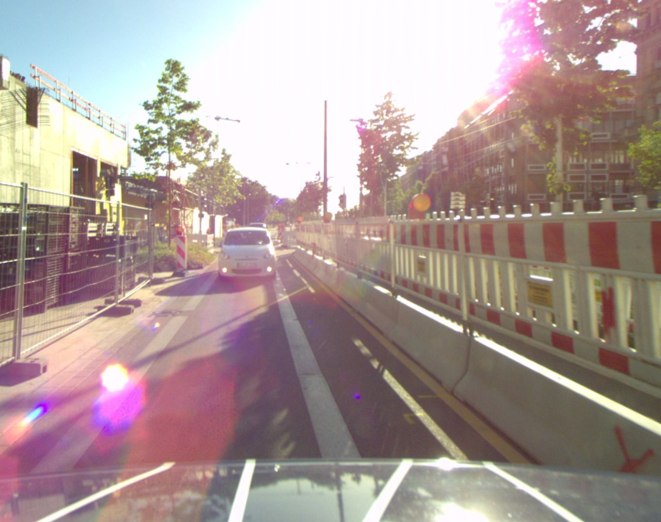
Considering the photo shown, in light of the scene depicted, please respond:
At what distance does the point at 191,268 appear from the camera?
15756 mm

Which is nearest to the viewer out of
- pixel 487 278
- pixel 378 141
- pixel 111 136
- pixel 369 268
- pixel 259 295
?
pixel 487 278

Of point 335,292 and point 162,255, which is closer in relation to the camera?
point 335,292

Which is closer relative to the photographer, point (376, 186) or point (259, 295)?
point (259, 295)

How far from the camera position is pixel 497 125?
73873mm

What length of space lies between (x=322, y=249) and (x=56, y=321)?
7.48 meters

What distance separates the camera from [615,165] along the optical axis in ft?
226

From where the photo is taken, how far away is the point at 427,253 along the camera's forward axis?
18.0ft

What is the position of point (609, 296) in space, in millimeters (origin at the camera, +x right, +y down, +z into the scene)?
(1391, 173, 2700)

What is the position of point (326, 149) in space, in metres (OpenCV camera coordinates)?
(-0.54, -7.53, 31.13)

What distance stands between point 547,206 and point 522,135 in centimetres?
6683

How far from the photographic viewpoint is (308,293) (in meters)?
11.0

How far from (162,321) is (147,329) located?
1.92ft

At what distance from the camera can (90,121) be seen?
81.4 feet

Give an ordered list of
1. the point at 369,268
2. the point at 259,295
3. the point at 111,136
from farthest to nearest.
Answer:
the point at 111,136 > the point at 259,295 > the point at 369,268

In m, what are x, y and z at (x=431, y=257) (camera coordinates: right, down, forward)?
(0.98, -0.05, 5.06)

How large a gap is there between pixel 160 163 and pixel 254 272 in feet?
26.7

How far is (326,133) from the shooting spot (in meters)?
30.9

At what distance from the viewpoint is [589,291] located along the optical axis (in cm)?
301

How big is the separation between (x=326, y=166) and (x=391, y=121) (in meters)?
14.8

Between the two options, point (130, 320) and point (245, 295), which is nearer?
point (130, 320)

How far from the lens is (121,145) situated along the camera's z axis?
3013 cm

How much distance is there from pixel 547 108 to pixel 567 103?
34 cm
